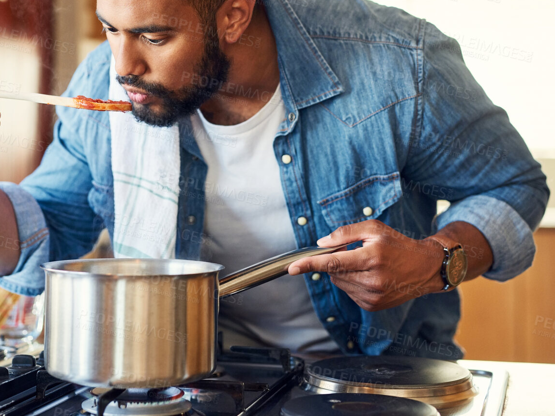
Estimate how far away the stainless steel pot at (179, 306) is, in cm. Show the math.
Edges: (43, 266), (333, 251)
Real size ≈ 26.8 cm
Size in pixels = √((333 - 43)² + (266 - 251)²) = 290 px
Focal length ≈ 760 px
Depth = focal length × real size / size in pixels = 760 × 26.8 / 290 = 70.2 cm
